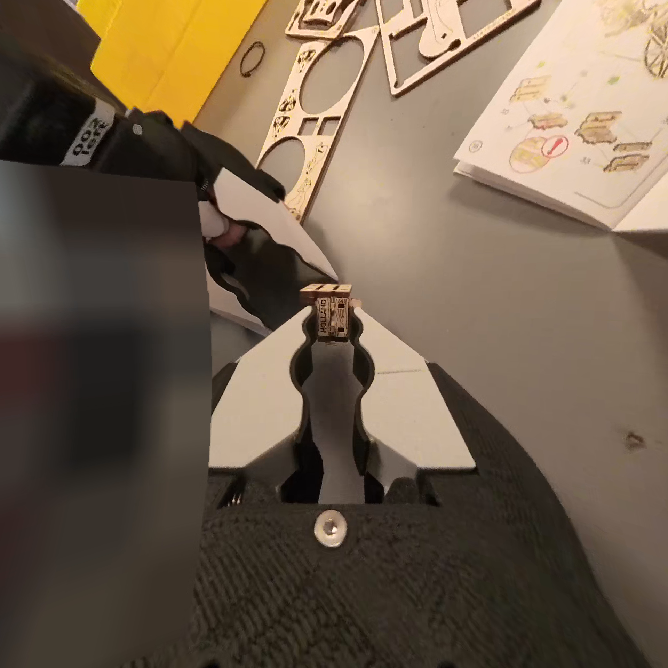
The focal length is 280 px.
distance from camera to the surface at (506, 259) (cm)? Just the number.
15.2
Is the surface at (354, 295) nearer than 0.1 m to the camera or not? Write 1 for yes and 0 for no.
0
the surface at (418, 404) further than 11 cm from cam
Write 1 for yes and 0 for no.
0
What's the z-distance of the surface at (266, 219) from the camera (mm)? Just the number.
188
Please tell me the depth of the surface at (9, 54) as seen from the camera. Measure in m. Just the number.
0.095
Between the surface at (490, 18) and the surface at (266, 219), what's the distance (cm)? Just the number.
18.7
